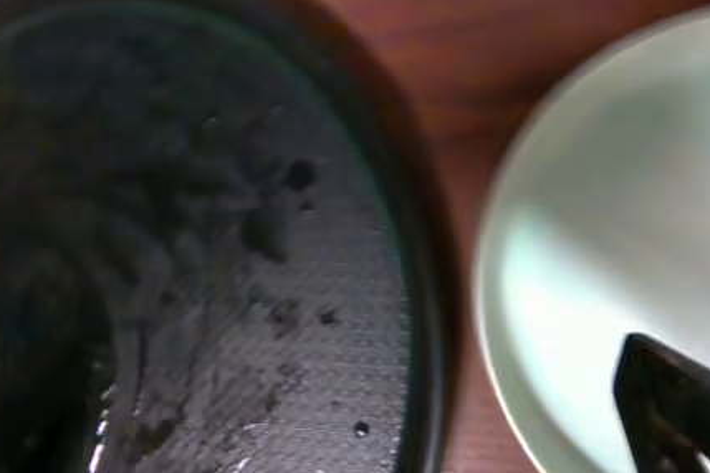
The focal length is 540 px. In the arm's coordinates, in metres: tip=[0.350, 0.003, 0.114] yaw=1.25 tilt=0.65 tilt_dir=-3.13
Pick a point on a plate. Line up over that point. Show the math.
Plate: at (681, 229)
Where the gripper would land: (416, 331)
Offset right in the image ≈ 0.095 m
Offset up in the image ≈ 0.038 m
Image right, in the arm's axes = (cos(yaw), sin(yaw)) = (cos(1.25), sin(1.25)) = (0.315, 0.949)
Image up, in the arm's axes = (-sin(yaw), cos(yaw)) = (-0.949, 0.315)
Move = offset right × image right + offset up × image up = 0.095 × (0.315, 0.949) + 0.038 × (-0.949, 0.315) = (-0.006, 0.102) m
New position = tip + move = (0.350, 0.003) + (-0.006, 0.102) = (0.344, 0.105) m
Distance to move = √((-0.006)² + 0.102²) = 0.102 m
Lined up already (within 0.02 m)? 0.102 ≥ 0.02, so no
